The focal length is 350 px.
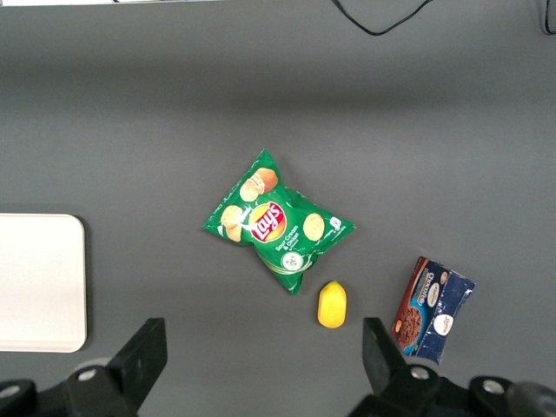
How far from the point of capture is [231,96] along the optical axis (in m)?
0.584

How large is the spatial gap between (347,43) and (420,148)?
215mm

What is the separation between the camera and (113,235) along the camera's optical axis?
23.55 inches

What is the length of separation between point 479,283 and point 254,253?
15.85 inches

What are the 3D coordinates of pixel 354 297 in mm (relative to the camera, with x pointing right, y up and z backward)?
(128, -164, -616)

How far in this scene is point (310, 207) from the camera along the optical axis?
0.565m

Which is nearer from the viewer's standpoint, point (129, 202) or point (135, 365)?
point (135, 365)

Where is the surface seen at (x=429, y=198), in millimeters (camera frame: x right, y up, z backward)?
(253, 13, -598)

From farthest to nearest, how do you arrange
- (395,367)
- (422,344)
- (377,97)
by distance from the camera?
(377,97) > (422,344) > (395,367)

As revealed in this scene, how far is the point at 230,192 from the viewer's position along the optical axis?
1.879 ft

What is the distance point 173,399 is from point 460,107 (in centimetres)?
72.0

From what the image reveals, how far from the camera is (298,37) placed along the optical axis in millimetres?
577

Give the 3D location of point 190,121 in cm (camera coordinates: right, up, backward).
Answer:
(-15.7, 14.4, -58.5)

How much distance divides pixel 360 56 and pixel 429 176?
235 millimetres

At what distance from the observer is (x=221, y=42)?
577mm

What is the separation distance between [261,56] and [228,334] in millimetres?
486

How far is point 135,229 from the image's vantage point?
0.598m

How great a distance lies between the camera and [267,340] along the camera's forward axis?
619 millimetres

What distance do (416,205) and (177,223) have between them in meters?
0.415

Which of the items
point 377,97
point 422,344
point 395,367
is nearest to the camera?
point 395,367

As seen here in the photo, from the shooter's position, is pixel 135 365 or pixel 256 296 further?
pixel 256 296

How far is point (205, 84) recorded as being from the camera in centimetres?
58.1

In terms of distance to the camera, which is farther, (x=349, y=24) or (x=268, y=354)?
(x=268, y=354)
